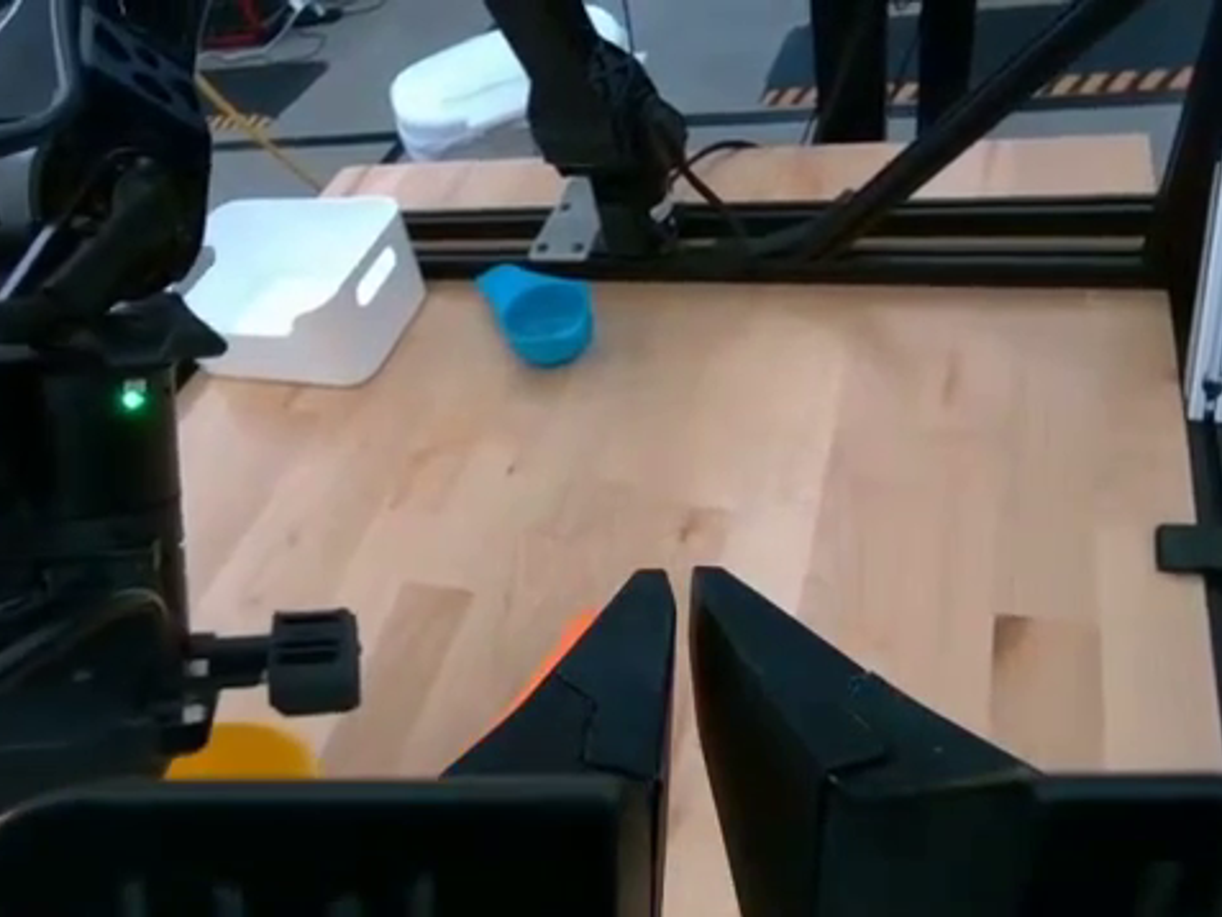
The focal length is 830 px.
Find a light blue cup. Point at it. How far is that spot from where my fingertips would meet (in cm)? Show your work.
Where the fingertips would meet: at (686, 613), depth ≈ 11.0 cm
Light blue cup: at (541, 303), depth ≈ 61.8 cm
Forward = object depth − fingertip depth = 61.8 − 11.0 = 50.8 cm
Right of the fingertips ≈ -6.0 cm
Down from the fingertips ≈ -14.1 cm
Total distance = √(forward² + right² + down²) = √(50.8² + (-6.0)² + (-14.1)²) = 53.1 cm
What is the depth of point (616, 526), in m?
0.50
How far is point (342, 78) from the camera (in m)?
3.18
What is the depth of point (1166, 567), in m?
0.40
